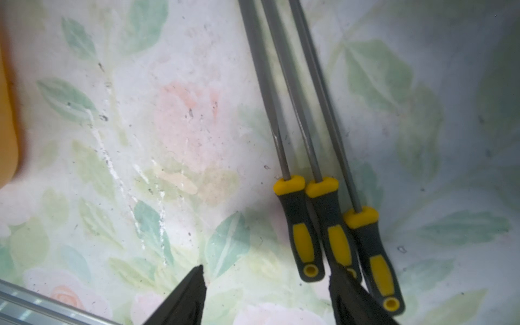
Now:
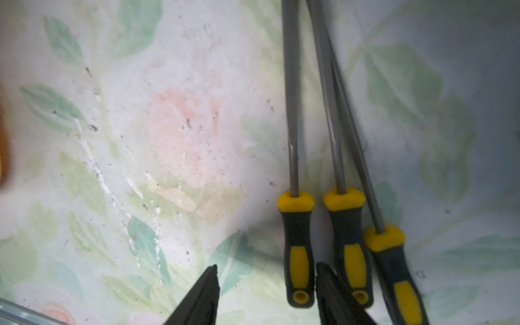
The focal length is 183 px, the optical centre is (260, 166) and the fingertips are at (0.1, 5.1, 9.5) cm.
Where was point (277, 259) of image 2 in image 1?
[271, 237]
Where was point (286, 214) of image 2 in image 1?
[282, 196]
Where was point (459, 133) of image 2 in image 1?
[429, 118]
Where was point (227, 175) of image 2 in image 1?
[225, 160]
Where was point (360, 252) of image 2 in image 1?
[342, 232]
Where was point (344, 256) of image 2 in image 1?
[328, 237]
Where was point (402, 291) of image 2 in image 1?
[377, 264]
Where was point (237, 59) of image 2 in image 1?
[234, 55]
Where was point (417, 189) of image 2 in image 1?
[395, 170]
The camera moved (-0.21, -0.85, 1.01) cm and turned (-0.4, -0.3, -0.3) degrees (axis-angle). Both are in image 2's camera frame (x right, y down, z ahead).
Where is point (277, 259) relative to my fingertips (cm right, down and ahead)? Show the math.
In image 1: (271, 237)
Lens distortion: small
Corrected for the turn = (271, 237) rotated by (0.4, 0.3, 0.3) degrees = (272, 236)
Parallax in y = 236 - 259 = -23 px
Pixels from centre = 236 - 166 = 70 px
Depth = (focal length · move down - pixels from centre · move ahead) / parallax = (183 · (-0.85) - 70 · 1.01) / (-23) = (-155.55 - 70.7) / (-23) = -226.25 / (-23) = 9.8 cm
Right of the camera ≈ 0.9 cm
Down from the camera ≈ 4.7 cm
Offset = (right, down, depth) - fingertips = (0.9, 4.7, 9.8) - (0.1, 5.1, 9.5) = (0.8, -0.4, 0.3) cm
Between the fingers? yes
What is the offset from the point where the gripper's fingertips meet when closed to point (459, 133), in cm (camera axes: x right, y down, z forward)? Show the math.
In image 1: (429, 118)
Lens distortion: small
Corrected for the turn = (429, 118) rotated by (0.4, 0.3, 0.3) degrees = (431, 117)
Parallax in x = 431 - 459 = -28 px
Pixels from centre = 431 - 260 = 171 px
Depth = (focal length · move right - pixels from centre · move ahead) / parallax = (183 · (-0.21) - 171 · 1.01) / (-28) = (-38.43 - 172.71) / (-28) = -211.14 / (-28) = 7.5 cm
Right of the camera = (x - centre x) · depth / focal length = (459 - 260) · 7.5 / 183 = 8.2 cm
Down from the camera = (y - centre y) · depth / focal length = (133 - 166) · 7.5 / 183 = -1.4 cm
Offset = (right, down, depth) - fingertips = (8.2, -1.4, 7.5) - (0.1, 5.1, 9.5) = (8.1, -6.5, -2.0) cm
Between the fingers? no
